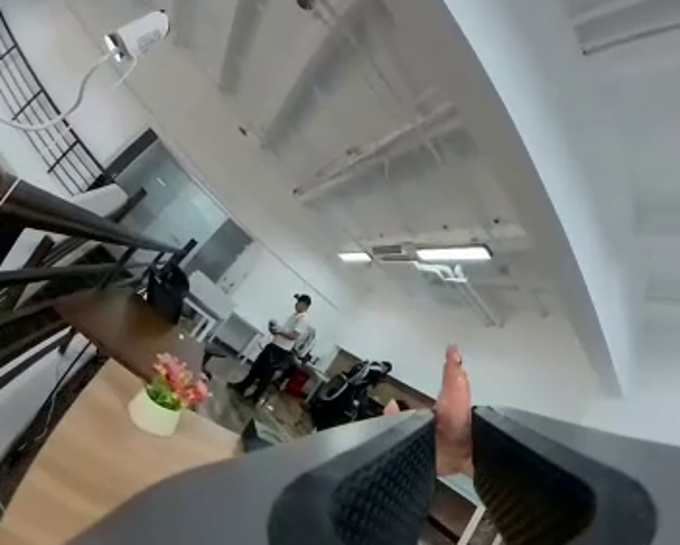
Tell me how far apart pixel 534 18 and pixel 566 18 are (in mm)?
529

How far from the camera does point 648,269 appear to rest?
173.0cm

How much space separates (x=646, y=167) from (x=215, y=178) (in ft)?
22.78

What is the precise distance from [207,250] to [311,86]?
5107 millimetres

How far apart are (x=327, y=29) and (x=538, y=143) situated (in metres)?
2.95

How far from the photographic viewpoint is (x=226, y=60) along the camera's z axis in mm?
4657

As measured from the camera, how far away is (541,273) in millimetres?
2860

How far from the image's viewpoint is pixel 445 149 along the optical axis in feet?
9.16

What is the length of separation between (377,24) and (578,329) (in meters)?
3.21

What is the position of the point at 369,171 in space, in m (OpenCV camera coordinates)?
(0.377, -1.449, 4.077)

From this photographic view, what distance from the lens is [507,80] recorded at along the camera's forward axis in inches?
32.36

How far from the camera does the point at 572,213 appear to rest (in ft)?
3.48

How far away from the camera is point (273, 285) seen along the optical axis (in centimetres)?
655.3

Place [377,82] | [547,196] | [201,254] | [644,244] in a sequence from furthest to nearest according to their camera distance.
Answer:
[201,254], [377,82], [644,244], [547,196]

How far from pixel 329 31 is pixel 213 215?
571.2 centimetres

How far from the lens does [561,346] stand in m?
2.77

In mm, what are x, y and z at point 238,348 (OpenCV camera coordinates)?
(-2091, 1519, 6111)

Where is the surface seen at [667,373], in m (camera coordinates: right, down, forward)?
(2.945, 1.057, 1.524)

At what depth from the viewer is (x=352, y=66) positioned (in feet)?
9.62

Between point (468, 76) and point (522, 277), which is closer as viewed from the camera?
point (468, 76)

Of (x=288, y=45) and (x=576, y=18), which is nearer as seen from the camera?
(x=576, y=18)

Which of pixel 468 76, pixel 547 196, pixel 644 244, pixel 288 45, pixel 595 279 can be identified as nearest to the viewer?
pixel 468 76

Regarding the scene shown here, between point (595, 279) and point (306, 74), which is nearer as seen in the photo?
point (595, 279)
